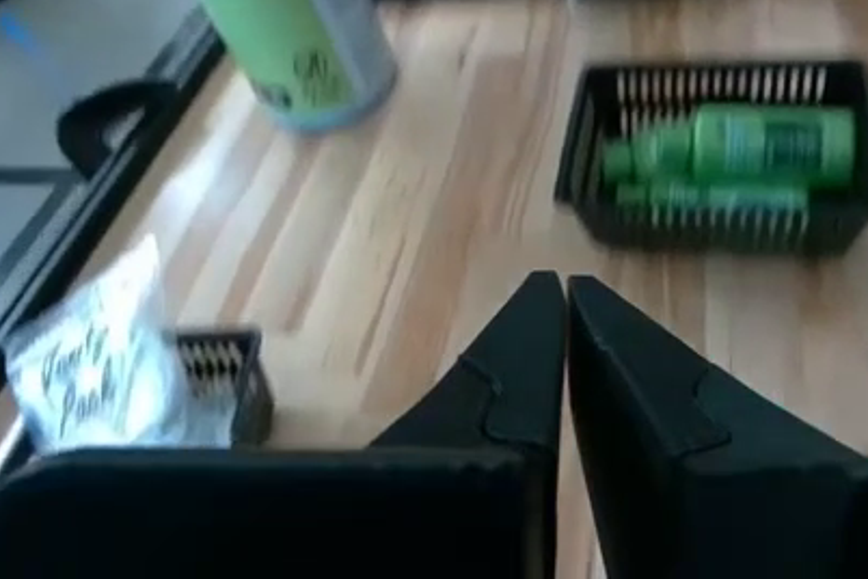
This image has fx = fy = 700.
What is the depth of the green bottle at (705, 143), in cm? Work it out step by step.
Real span ≈ 13.3 cm
Edges: (610, 142), (854, 147)
Span in pixels = sqrt((854 - 610)^2 + (147 - 142)^2) = 244 px
Distance = focal length * real span / span in pixels = 700 * 13.3 / 244 = 38.2 cm
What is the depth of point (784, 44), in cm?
47.9
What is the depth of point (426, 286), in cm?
40.7
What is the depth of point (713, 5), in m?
0.526
